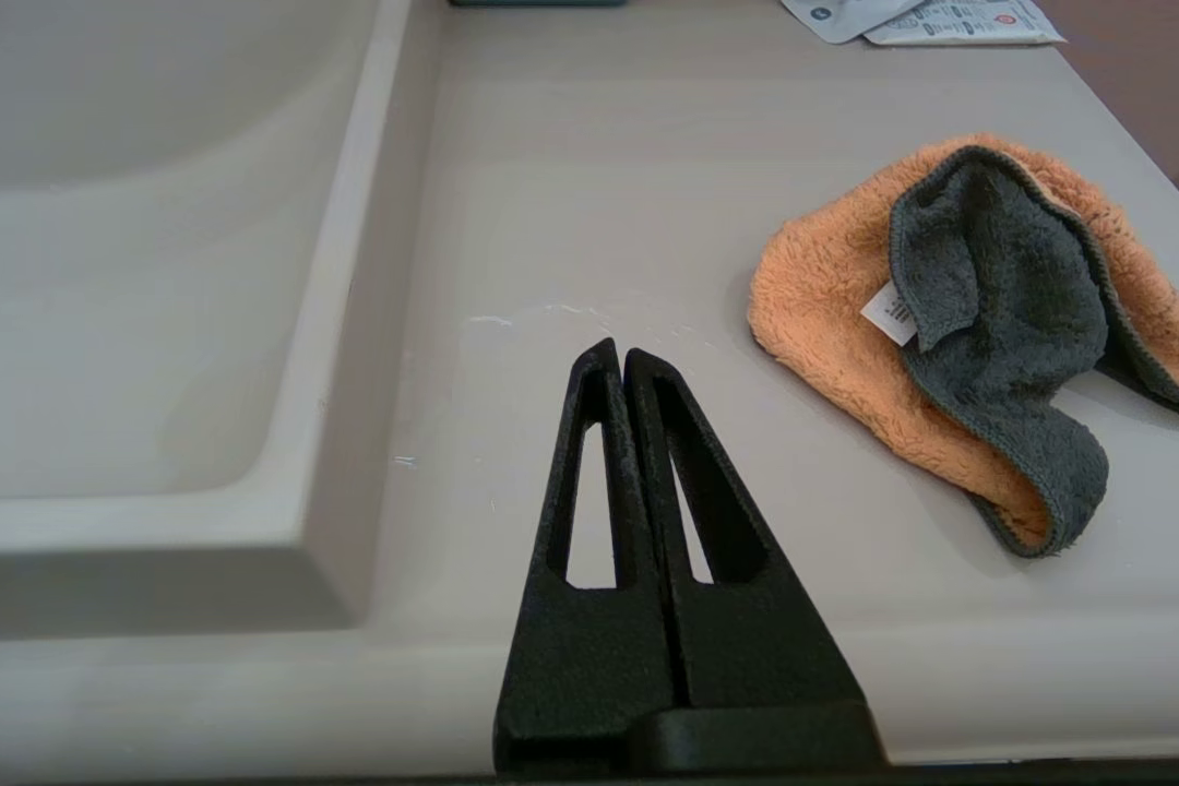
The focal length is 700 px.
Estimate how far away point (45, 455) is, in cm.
28.9
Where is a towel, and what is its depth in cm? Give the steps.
Position in the image: (1041, 298)
Endpoints: (892, 449), (1102, 195)
Size in the image = √((1102 - 892)² + (449 - 195)²) = 330 px
Physical size ≈ 12.2 cm
Depth = focal length × physical size / size in the image = 700 × 12.2 / 330 = 25.9 cm
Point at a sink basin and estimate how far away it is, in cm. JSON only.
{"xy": [130, 159], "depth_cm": 39.0}
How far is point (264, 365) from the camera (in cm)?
29.4
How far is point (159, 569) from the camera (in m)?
0.185
